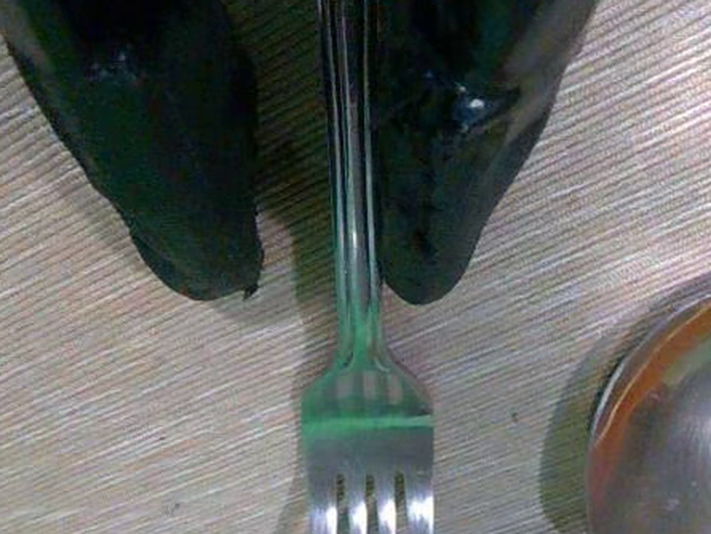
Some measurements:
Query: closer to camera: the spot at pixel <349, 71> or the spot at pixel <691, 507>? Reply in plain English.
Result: Going with the spot at pixel <349, 71>.
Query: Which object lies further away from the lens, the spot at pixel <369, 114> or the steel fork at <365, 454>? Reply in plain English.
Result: The steel fork at <365, 454> is further.
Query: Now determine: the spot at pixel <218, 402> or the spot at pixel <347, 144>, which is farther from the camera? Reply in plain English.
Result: My answer is the spot at pixel <218, 402>.
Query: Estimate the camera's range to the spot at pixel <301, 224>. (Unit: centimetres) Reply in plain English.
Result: The depth is 10.2 centimeters.
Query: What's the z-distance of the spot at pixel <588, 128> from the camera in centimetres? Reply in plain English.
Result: That's 9.6 centimeters.
